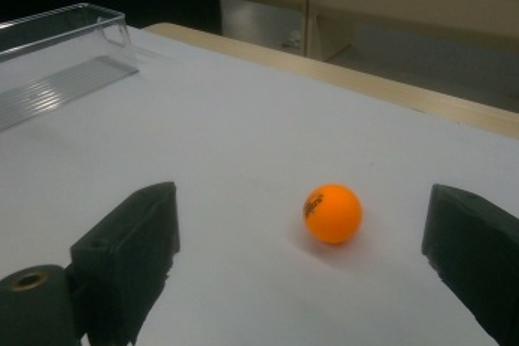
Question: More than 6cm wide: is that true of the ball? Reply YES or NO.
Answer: NO.

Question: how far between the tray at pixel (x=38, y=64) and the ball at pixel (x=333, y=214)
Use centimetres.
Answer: 35.7

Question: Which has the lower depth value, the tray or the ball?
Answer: ball

